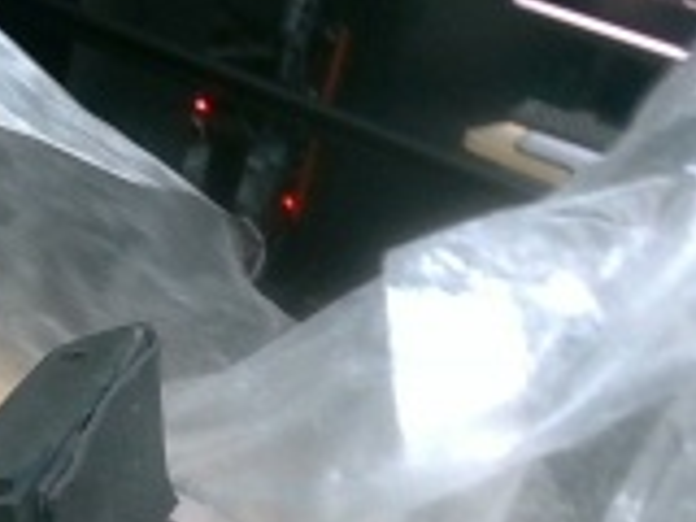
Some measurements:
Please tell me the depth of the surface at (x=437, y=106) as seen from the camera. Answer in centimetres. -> Its depth is about 195.2 centimetres.
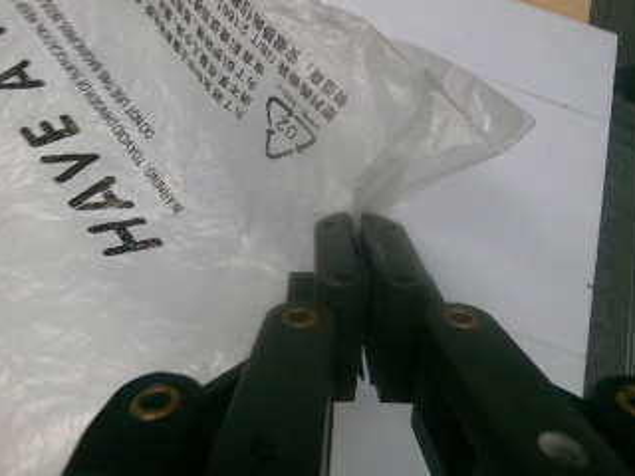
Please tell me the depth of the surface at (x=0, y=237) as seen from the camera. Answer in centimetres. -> Its depth is about 13.2 centimetres.
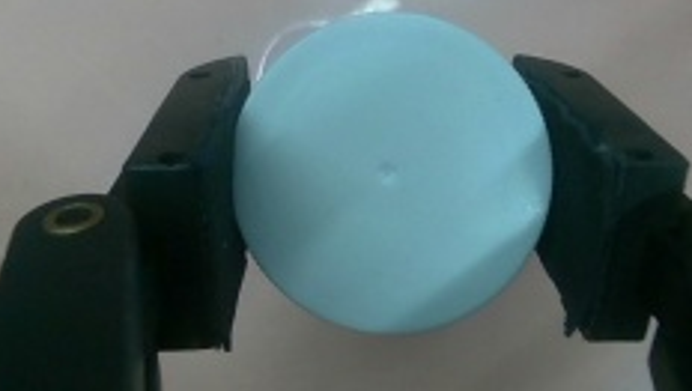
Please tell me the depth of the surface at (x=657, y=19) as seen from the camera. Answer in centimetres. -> Its depth is about 14.3 centimetres.
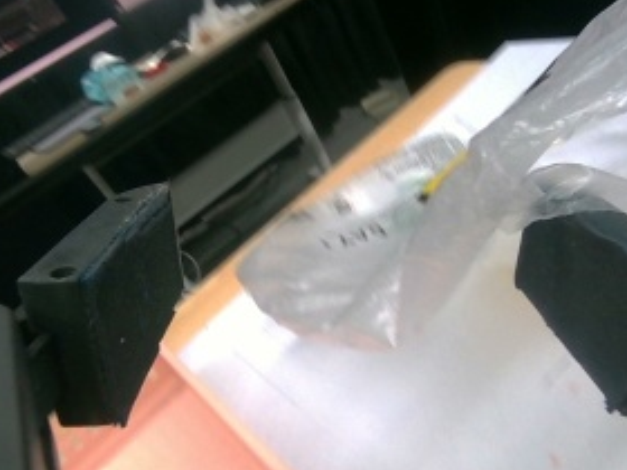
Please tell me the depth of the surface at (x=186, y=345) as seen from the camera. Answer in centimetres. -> Its depth is about 45.0 centimetres.
